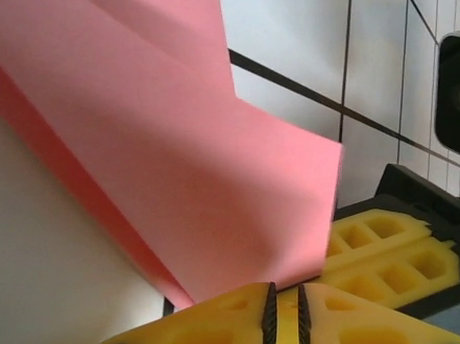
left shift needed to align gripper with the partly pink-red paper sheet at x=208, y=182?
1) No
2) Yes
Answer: 2)
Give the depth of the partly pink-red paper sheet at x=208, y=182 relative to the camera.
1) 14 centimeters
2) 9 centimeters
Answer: 2)
